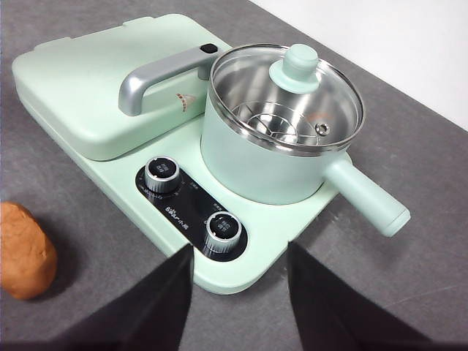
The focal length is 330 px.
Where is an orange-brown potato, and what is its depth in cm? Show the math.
Position in the image: (28, 251)
Edge pixels: (28, 210), (29, 297)
Size in the image = √((29 − 28)² + (297 − 210)²) = 87 px
Physical size ≈ 7.7 cm
Distance from the camera = focal length × physical size ÷ size in the image = 330 × 7.7 ÷ 87 = 29.2 cm
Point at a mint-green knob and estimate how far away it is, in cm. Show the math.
Position in the image: (293, 72)
Edge pixels: (293, 44), (293, 93)
Size in the image = 93 − 44 = 49 px
Physical size ≈ 4.4 cm
Distance from the camera = focal length × physical size ÷ size in the image = 330 × 4.4 ÷ 49 = 29.6 cm
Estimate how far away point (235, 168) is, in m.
0.32
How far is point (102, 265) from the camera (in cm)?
32.7
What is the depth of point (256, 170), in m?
0.31
